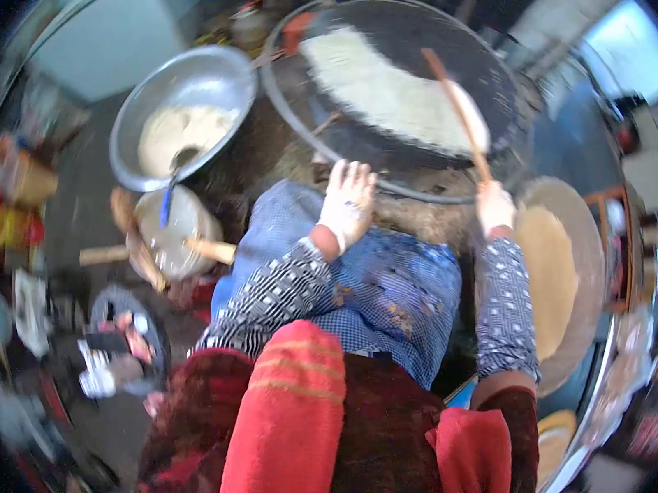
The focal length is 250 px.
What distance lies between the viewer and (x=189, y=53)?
644 millimetres

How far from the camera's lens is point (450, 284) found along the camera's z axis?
0.57m

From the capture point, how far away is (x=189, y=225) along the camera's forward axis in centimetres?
60.8

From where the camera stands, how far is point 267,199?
52.9cm

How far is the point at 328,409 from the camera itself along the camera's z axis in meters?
0.17

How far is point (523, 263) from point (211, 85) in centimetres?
104.3

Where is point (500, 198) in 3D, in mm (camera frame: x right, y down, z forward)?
(338, -95, 409)

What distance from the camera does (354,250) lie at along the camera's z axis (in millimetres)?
540

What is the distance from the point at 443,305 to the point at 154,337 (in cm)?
67.2

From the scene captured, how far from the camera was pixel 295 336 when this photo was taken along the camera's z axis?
0.837 ft

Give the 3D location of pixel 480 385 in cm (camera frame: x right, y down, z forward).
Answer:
(20.2, 18.9, 25.7)

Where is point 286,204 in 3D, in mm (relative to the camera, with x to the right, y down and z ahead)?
(-88, -87, 510)

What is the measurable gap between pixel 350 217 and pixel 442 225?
736mm

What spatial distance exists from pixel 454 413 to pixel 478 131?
52.4 cm

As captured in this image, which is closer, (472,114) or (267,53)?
(472,114)

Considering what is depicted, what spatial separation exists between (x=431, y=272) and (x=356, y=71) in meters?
0.51

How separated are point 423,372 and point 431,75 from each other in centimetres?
67.0

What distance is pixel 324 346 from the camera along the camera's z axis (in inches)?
9.78

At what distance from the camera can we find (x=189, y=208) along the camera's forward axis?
0.59 meters
